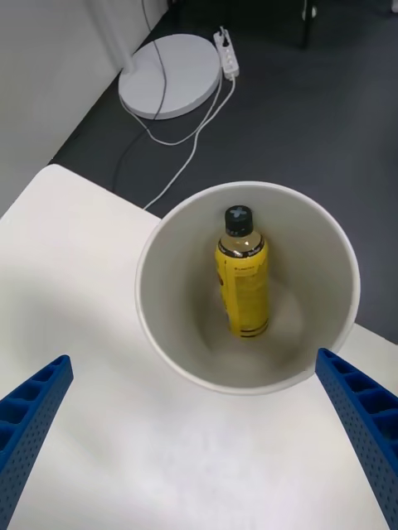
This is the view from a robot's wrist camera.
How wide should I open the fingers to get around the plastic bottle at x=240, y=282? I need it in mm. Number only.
61
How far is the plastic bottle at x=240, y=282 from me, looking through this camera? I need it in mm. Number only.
388
